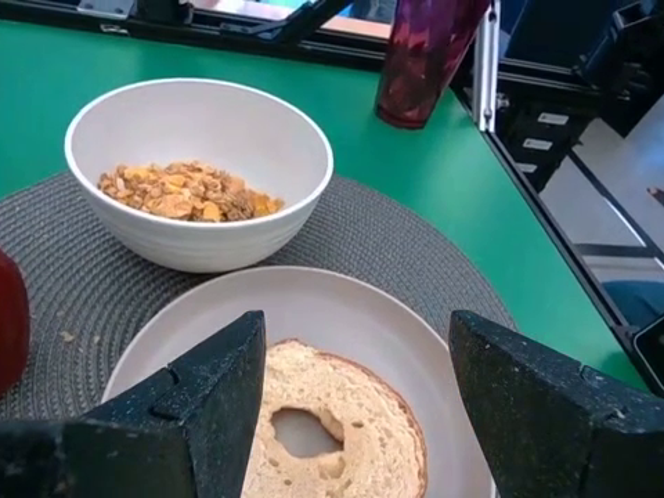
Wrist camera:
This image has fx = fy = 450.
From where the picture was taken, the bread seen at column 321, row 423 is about 21.7 centimeters away.
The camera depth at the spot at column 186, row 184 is 28.1 centimeters.
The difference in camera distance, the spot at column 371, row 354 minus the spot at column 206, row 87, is -4.3 centimeters.
